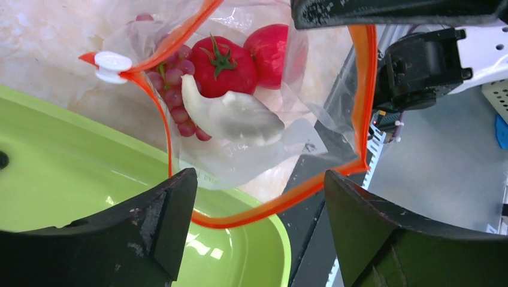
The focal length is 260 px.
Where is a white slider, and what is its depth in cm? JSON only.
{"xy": [113, 63], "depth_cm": 12.0}
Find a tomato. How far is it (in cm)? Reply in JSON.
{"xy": [223, 61], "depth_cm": 26.2}
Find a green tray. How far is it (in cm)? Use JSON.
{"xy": [81, 167], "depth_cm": 25.4}
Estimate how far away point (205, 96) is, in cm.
26.0
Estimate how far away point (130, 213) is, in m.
0.082
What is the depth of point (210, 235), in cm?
30.0
